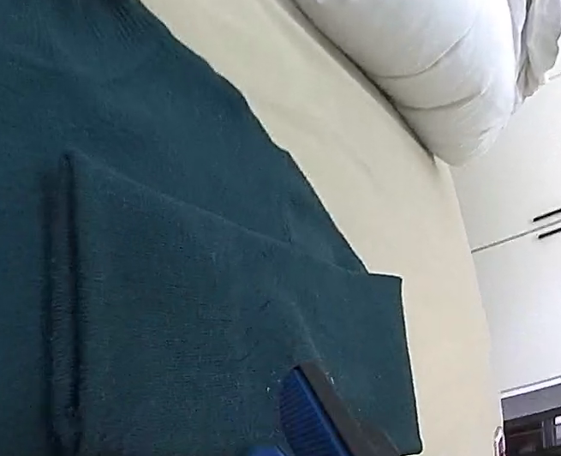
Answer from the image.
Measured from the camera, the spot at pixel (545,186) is 1.513 meters away.
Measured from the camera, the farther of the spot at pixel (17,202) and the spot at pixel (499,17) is the spot at pixel (499,17).
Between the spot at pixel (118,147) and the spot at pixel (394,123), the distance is 0.512 meters.
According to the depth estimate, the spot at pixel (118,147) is 0.180 meters from the camera.
